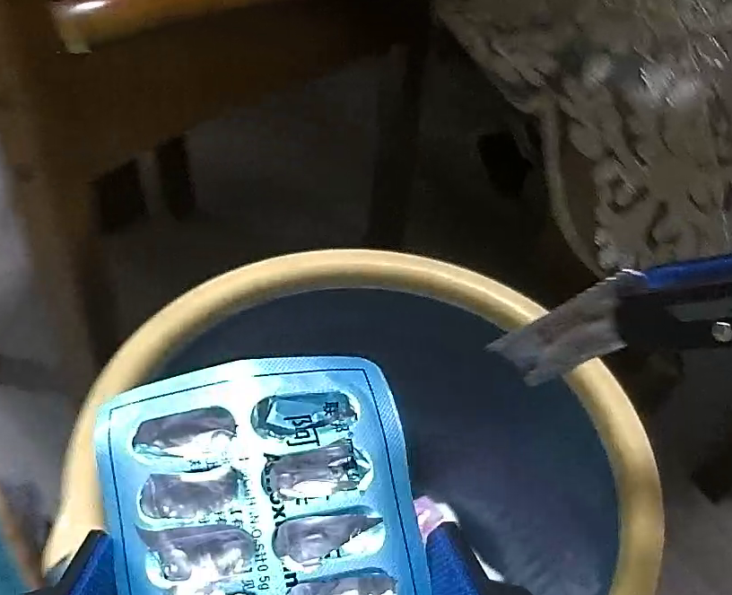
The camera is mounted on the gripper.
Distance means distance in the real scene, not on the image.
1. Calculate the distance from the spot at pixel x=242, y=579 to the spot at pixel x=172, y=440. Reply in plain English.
The 3D distance between the spot at pixel x=242, y=579 and the spot at pixel x=172, y=440 comes to 1.3 inches.
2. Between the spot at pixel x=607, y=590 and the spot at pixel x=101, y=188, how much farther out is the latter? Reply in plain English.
Along the optical axis, the spot at pixel x=101, y=188 is offset behind the spot at pixel x=607, y=590 by 20.5 inches.
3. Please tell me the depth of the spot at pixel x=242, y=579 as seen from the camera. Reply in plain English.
Seen from the camera, the spot at pixel x=242, y=579 lies at a depth of 3.9 inches.
